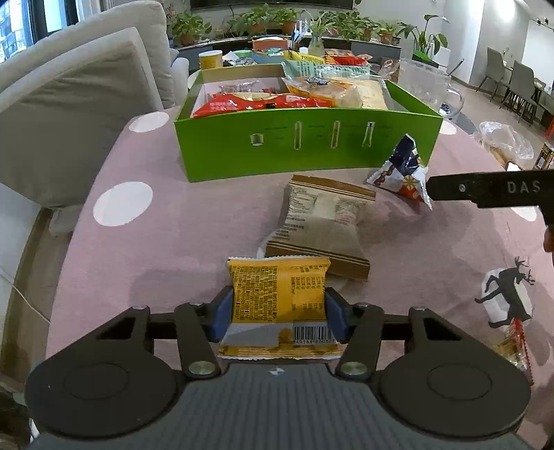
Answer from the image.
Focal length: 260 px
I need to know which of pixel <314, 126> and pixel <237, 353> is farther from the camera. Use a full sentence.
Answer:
For pixel <314, 126> versus pixel <237, 353>, the deeper object is pixel <314, 126>.
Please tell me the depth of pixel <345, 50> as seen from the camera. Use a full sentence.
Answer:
The depth at pixel <345, 50> is 205.4 cm.
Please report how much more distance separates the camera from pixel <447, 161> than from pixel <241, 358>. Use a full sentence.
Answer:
From the camera, pixel <447, 161> is more distant than pixel <241, 358> by 15.6 cm.
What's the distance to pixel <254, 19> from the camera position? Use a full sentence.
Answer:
The depth at pixel <254, 19> is 169.7 cm.
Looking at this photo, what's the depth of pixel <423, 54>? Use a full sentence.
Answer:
The estimated depth of pixel <423, 54> from the camera is 194.0 cm.
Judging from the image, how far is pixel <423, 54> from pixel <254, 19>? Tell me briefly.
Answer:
Straight-line distance, pixel <423, 54> to pixel <254, 19>: 176.0 cm.
